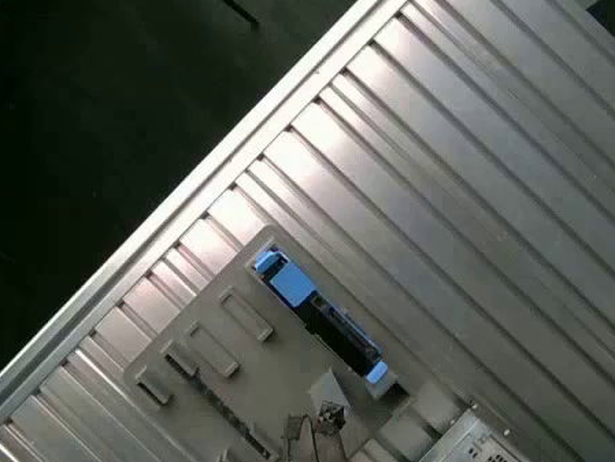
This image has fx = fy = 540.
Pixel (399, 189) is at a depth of 0.361 m.
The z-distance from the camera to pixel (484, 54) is 0.347 m.
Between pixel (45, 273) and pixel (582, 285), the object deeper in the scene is pixel (45, 273).
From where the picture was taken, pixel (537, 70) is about 0.348 m away.
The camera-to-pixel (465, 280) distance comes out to 0.342 m.
